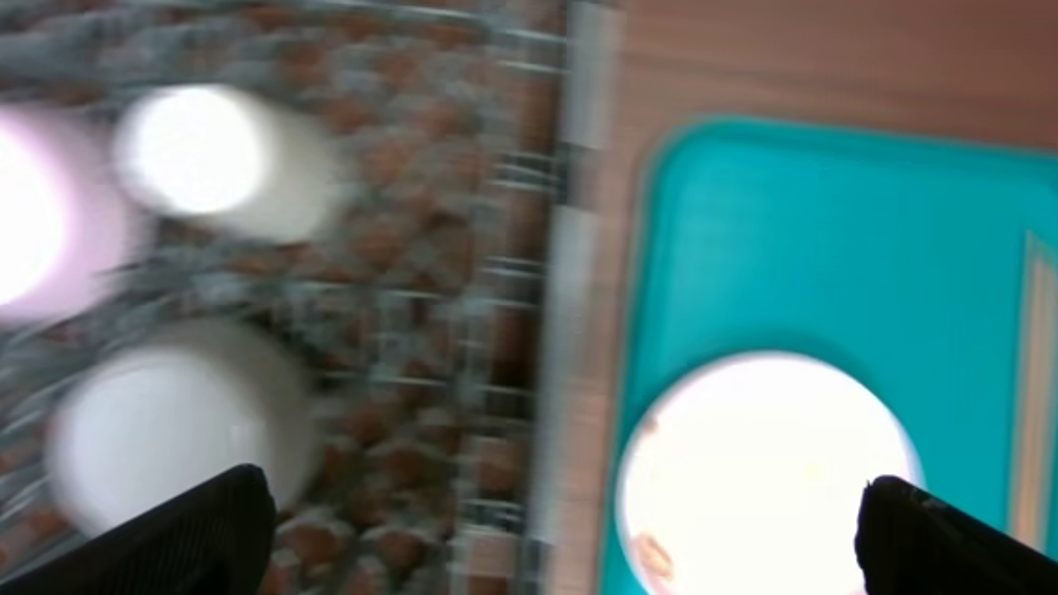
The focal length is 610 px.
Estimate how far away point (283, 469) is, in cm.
30.5
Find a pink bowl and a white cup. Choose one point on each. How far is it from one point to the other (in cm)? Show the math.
Pink bowl: pixel (12, 209), depth ≈ 27.6 cm
White cup: pixel (211, 153), depth ≈ 25.9 cm
Offset in the image plane ≈ 10.4 cm
Depth offset = 27.6 - 25.9 = 1.7 cm
Straight-line distance = sqrt(offset in the image plane^2 + depth offset^2) = sqrt(10.4^2 + 1.7^2) = 10.5 cm
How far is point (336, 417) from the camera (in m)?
0.37
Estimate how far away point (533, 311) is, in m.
0.38
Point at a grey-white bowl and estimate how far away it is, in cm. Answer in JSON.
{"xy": [181, 435], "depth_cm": 28.5}
